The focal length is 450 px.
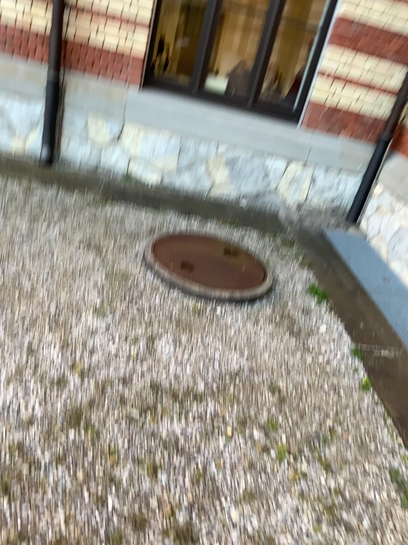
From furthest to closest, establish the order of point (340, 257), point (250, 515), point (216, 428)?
point (340, 257) > point (216, 428) > point (250, 515)

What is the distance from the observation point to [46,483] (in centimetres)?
162

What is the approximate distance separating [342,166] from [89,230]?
9.10 ft

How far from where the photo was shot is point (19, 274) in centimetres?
278

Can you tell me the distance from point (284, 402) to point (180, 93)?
136 inches

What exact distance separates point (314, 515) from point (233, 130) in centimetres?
365

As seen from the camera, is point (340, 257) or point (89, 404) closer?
point (89, 404)

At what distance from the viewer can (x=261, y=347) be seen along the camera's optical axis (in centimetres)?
265

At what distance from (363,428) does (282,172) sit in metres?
3.09

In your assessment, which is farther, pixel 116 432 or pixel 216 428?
pixel 216 428

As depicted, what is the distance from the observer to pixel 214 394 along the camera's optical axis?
2.20m

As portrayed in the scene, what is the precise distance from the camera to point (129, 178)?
461 centimetres

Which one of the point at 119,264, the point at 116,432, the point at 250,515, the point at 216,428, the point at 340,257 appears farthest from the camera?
the point at 340,257

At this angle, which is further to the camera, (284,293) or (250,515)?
(284,293)

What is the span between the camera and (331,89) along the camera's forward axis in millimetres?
4480

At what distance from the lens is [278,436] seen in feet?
6.74

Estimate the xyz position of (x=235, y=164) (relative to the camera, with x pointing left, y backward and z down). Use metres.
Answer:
(-0.34, -4.65, -1.06)

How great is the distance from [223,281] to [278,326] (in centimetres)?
50

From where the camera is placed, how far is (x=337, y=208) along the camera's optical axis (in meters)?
4.89

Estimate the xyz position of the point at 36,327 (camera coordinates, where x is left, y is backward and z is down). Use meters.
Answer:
(0.88, -2.35, 0.32)

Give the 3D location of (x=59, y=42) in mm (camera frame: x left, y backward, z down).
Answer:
(1304, -4066, -2027)

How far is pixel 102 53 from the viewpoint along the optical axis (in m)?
4.17

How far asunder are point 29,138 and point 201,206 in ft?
5.96
